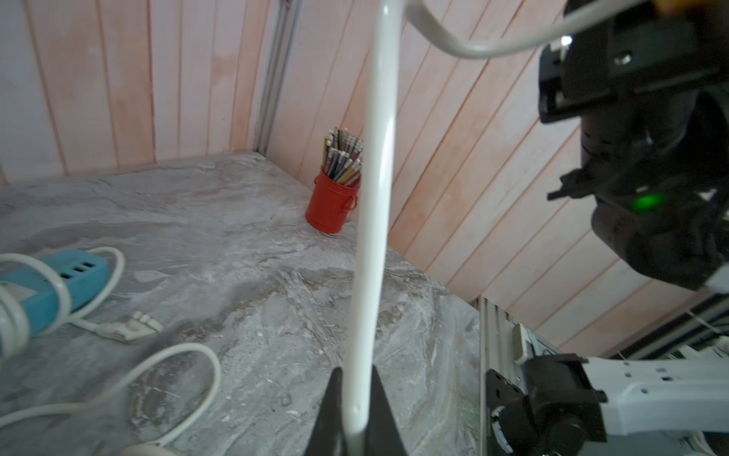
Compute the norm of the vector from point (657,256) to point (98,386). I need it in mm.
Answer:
499
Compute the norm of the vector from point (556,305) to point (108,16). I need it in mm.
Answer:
958
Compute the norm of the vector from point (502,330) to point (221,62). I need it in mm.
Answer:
818
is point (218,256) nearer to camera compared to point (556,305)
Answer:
Yes
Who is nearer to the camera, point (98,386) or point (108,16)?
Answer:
point (98,386)
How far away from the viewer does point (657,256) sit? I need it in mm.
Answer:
205
